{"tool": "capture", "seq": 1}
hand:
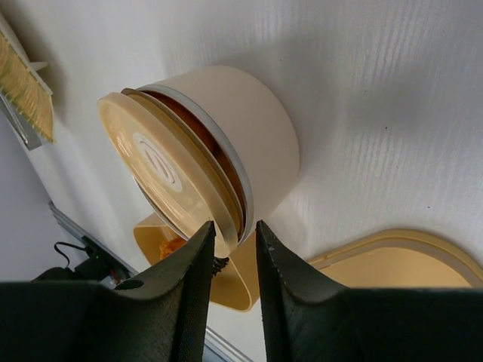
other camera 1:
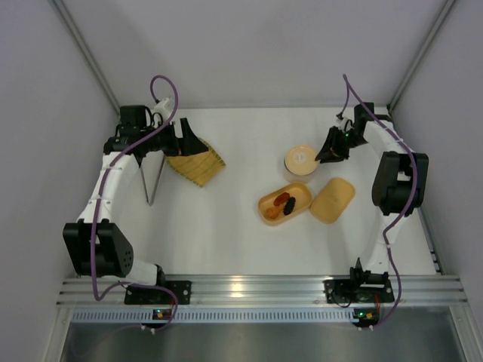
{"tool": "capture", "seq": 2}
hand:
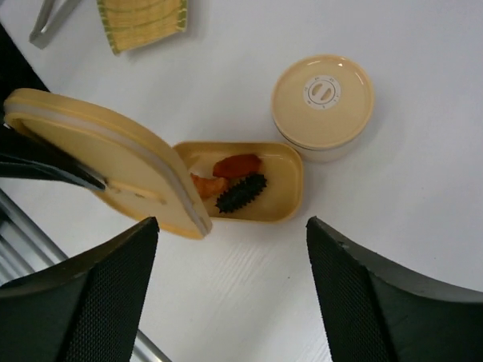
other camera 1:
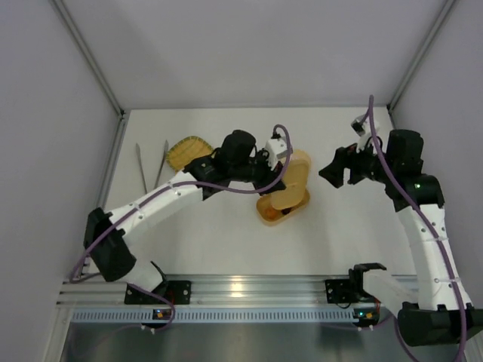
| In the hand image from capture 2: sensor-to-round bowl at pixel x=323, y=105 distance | 358 mm |
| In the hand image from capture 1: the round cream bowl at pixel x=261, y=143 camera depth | 159 mm |
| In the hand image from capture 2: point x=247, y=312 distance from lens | 395 mm |
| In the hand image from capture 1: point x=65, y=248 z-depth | 944 mm |
